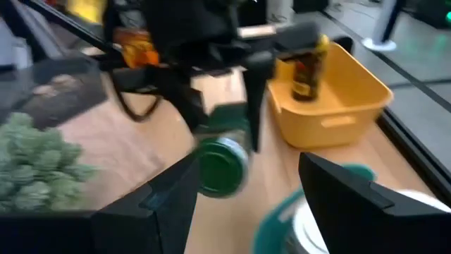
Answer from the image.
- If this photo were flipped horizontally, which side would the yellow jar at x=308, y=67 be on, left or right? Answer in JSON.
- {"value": "left"}
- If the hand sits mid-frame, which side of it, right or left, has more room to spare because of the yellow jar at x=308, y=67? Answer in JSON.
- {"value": "left"}
